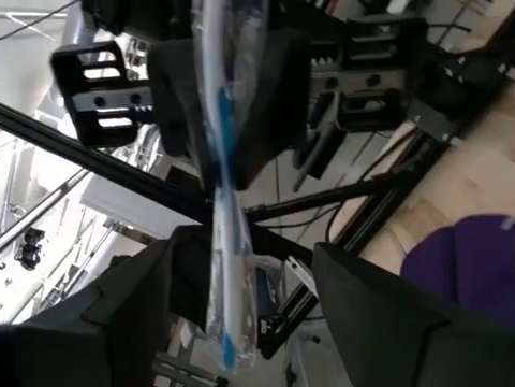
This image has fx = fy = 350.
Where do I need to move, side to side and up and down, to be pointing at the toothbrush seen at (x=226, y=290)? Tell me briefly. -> You'd go 4 mm left and 24 mm down.
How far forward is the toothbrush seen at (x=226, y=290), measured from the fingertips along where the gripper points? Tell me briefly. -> Close to 14 mm.
